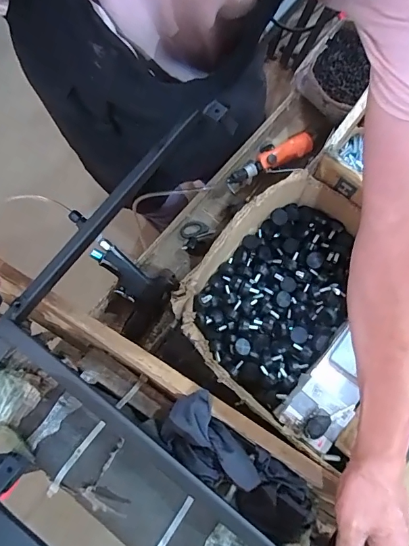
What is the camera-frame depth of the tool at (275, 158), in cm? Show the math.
Edges: (227, 181), (313, 139)
True span across the line of sight ≈ 19.2 cm
Apparent span = sqrt((313 - 227)^2 + (181 - 139)^2) = 96 px
Focal length ≈ 400 px
Depth = focal length * true span / apparent span = 400 * 19.2 / 96 = 80.0 cm
